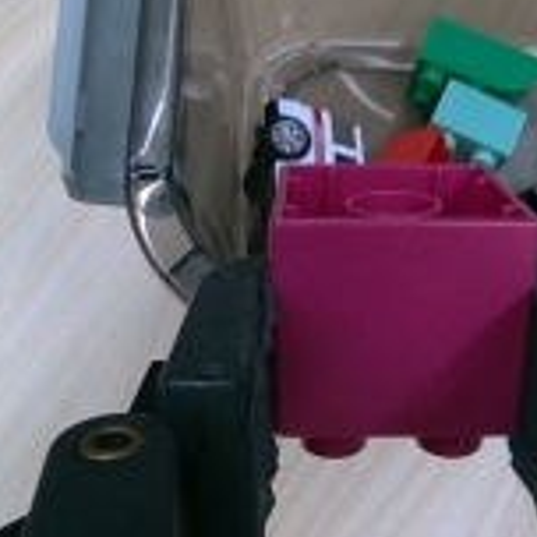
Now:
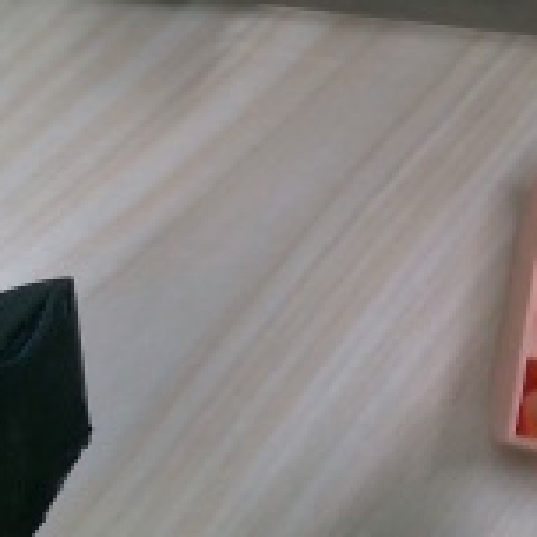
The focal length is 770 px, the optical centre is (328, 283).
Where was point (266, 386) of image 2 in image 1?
out of view
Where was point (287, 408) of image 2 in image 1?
out of view
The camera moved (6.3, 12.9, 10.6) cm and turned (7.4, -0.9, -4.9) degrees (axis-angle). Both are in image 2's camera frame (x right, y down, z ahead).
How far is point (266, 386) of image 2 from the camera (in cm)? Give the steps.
In image 1: out of view, so can't triangulate
Estimated depth ≈ 15.2 cm
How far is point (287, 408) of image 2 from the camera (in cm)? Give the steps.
In image 1: out of view, so can't triangulate
Estimated depth ≈ 15.1 cm
